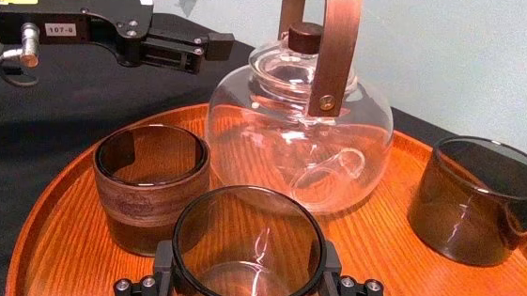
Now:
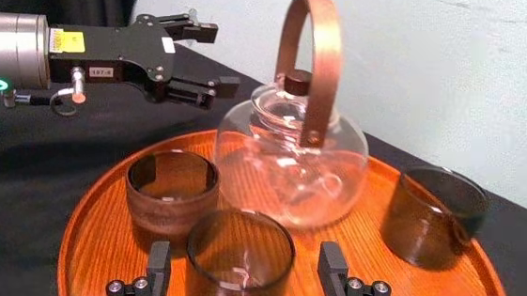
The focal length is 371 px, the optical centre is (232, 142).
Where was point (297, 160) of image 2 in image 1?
[306, 133]
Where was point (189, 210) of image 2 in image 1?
[171, 197]
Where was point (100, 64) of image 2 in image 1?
[59, 19]
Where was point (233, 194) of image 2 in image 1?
[231, 178]
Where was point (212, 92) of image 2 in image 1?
[199, 51]
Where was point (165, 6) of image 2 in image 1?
out of view
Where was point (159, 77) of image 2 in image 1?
[131, 33]
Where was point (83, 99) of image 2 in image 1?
[35, 62]
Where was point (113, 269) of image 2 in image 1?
[81, 268]
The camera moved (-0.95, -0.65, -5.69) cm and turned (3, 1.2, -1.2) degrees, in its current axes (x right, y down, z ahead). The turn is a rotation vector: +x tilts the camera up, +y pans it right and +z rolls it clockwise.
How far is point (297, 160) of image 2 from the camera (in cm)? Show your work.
Same point in image 1: (306, 133)
Lens distortion: small
With the camera's turn undone = (306, 133) rotated by (-3, -1.2, 1.2) degrees = (298, 154)
Disparity in y = 154 − 160 = -6 px, too small to triangulate
Depth by eye ≈ 29.1 cm
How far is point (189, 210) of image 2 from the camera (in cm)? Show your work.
Same point in image 1: (171, 197)
Lens distortion: small
With the camera's turn undone = (171, 197) rotated by (-3, -1.2, 1.2) degrees = (161, 216)
Disparity in x = 161 − 189 = -28 px
Pixels from centre = 161 − 232 = -71 px
Depth = (focal length × move right − pixels from centre × move ahead) ÷ disparity = (371 × (-0.95) − (-71) × (-5.69)) ÷ (-28) = (-352.45 − 403.99) ÷ (-28) = -756.44 ÷ (-28) = 27.0 cm
